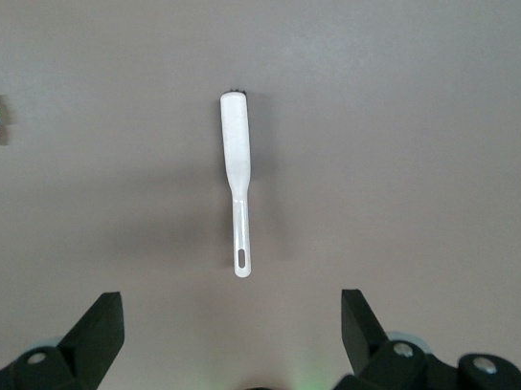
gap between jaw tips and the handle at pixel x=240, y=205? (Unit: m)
0.416 m.
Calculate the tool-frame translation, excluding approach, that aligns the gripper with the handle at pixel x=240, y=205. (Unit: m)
Left 0.011 m, then down 0.057 m.
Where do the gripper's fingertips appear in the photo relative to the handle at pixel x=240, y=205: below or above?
Below.
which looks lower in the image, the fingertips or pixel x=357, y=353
Pixel x=357, y=353.
